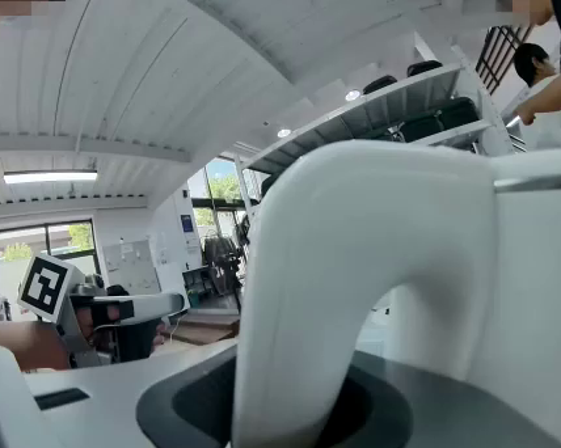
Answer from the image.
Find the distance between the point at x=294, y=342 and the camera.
0.05 meters
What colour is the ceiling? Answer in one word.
White
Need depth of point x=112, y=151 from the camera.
2.04 meters
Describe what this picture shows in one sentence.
A wide-angle view of a bright indoor workspace with a large curved white object in the foreground, a hand holding a device with a black-and-white square marker on the left, and shelves and a person in the background.
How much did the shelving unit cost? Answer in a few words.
Can't tell from the photo.
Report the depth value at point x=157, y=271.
3.60 meters
